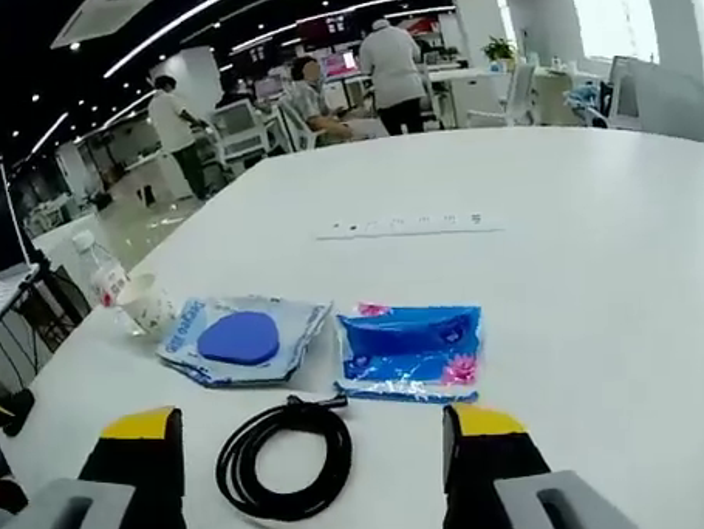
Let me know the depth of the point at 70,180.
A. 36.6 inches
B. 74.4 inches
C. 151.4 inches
C
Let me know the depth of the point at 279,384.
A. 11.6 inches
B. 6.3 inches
A
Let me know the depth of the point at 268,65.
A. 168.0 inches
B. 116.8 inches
B
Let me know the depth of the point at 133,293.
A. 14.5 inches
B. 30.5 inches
A
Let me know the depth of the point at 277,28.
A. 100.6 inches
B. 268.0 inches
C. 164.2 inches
C
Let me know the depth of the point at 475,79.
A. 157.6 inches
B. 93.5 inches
B
